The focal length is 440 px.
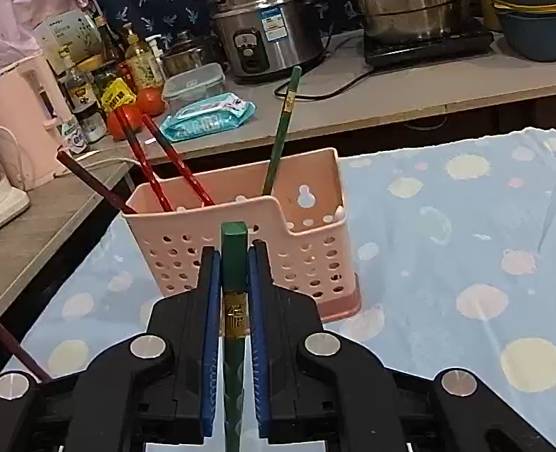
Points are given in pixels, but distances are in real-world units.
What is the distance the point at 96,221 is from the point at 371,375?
0.714 meters

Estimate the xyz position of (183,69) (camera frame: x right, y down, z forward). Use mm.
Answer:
(-267, -441, 1178)

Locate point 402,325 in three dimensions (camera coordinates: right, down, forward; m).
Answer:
(0.111, 0.091, 0.378)

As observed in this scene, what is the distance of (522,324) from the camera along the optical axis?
1.095ft

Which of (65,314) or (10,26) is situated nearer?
(65,314)

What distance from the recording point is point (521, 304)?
352 mm

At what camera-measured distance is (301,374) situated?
0.261 feet

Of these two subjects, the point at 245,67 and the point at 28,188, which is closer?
the point at 28,188

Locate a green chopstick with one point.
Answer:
(233, 398)

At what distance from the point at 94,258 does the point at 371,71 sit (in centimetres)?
66.2

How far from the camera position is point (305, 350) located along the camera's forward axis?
8.1 cm

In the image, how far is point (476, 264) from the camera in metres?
0.411

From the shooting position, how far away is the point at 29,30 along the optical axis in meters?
1.045

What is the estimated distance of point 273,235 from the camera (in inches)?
14.12

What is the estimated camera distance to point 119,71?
3.666 feet

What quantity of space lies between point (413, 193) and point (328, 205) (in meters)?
0.178

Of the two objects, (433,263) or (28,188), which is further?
(28,188)

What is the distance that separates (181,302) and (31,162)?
825 mm
